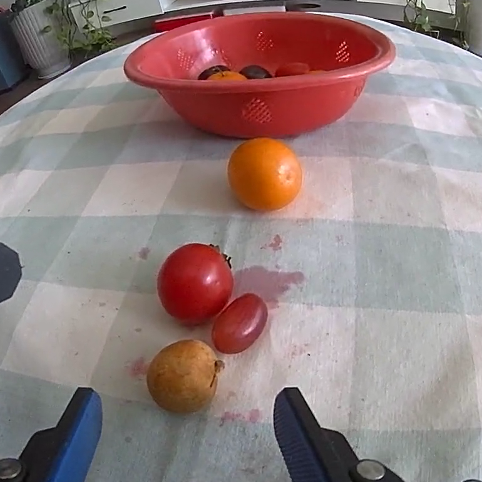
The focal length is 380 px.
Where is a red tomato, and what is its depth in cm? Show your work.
Pixel: (195, 274)
Opposite edges: (182, 246), (207, 320)
Apparent span = sqrt((207 - 182)^2 + (320 - 246)^2) = 78 px
True span: about 3.2 cm
Distance = focal length * true span / apparent span = 380 * 3.2 / 78 = 15.6 cm
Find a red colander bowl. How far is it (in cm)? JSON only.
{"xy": [293, 104], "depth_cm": 19.4}
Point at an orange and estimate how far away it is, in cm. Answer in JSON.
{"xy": [265, 169], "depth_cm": 17.5}
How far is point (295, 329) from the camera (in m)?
0.154
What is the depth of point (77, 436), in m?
0.091
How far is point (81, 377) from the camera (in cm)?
16.3
